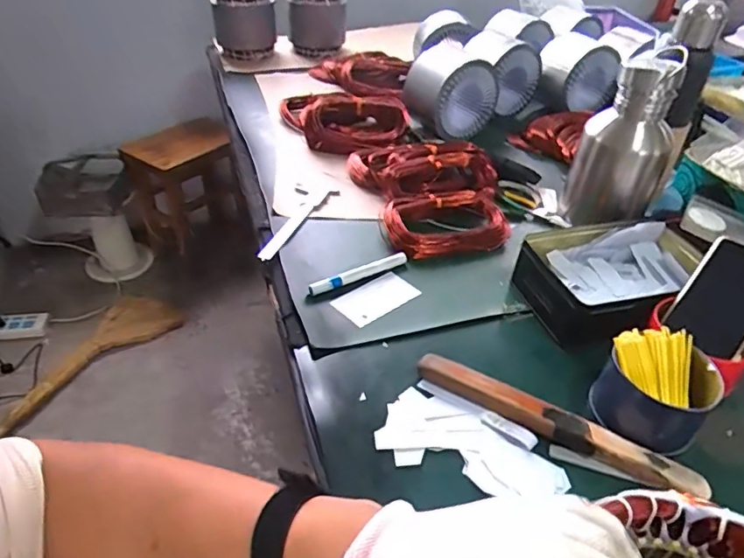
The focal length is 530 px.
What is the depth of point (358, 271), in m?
0.68
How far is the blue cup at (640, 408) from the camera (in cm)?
51.9
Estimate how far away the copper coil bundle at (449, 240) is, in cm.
77.6
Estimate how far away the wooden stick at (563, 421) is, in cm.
51.6
